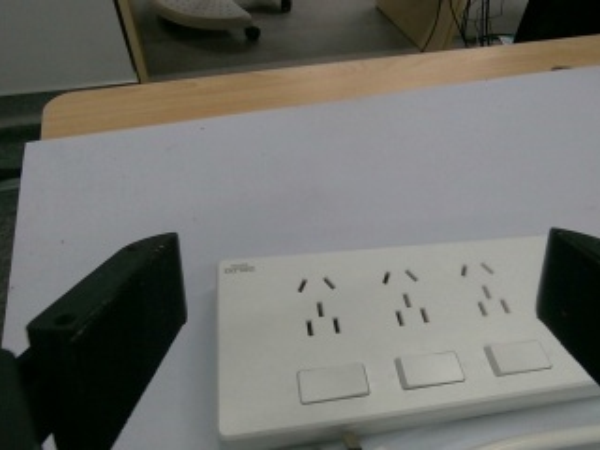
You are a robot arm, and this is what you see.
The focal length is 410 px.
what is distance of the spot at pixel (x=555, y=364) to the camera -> 18.3 centimetres.
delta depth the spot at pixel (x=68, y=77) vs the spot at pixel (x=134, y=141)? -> 99.2 centimetres.
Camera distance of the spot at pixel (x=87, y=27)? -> 121.3 centimetres.
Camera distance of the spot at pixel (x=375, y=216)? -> 27.2 centimetres.
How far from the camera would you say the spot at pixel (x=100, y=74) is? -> 132.3 centimetres.
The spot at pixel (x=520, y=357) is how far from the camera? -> 18.4 centimetres.
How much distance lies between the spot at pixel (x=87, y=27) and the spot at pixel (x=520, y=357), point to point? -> 141.3 centimetres.
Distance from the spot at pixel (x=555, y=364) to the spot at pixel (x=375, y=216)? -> 13.3 centimetres.
